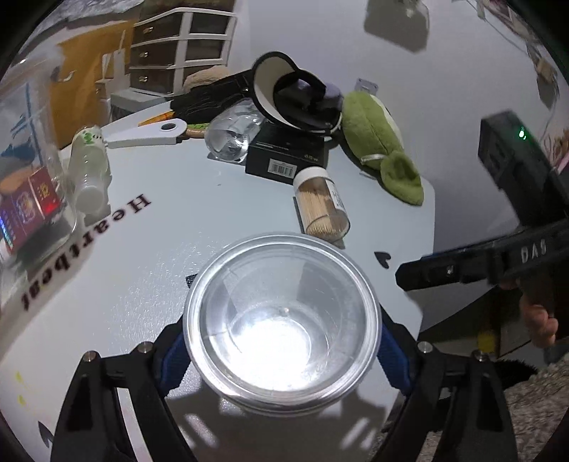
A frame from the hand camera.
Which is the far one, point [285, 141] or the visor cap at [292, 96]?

The visor cap at [292, 96]

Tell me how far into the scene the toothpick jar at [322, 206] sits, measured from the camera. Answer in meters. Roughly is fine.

Approx. 0.22 m

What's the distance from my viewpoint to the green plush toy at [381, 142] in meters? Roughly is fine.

Approx. 0.32 m

